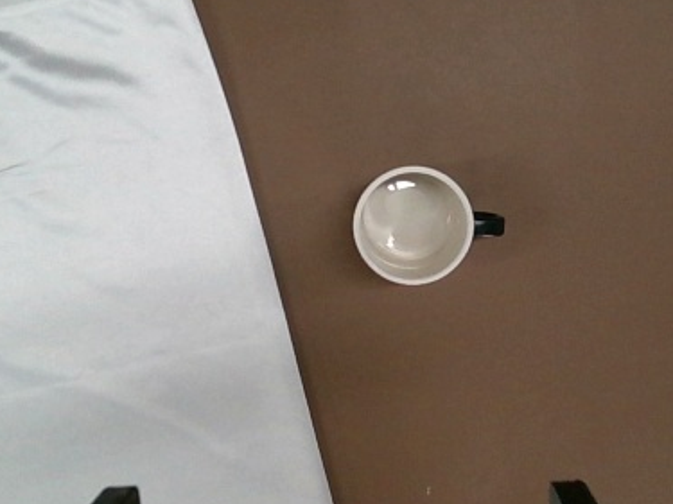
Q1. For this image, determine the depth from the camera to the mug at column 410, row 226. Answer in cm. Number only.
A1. 62.7

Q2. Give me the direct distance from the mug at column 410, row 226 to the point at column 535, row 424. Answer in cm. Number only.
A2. 22.6

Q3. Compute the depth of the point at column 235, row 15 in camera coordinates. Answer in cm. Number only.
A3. 60.8

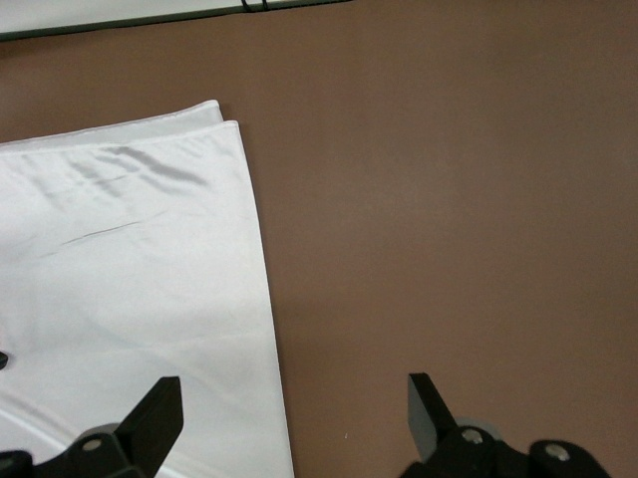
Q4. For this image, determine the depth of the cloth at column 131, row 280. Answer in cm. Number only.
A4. 62.1

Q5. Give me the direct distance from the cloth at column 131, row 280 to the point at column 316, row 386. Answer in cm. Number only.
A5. 34.6

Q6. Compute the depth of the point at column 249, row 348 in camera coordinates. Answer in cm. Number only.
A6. 62.0

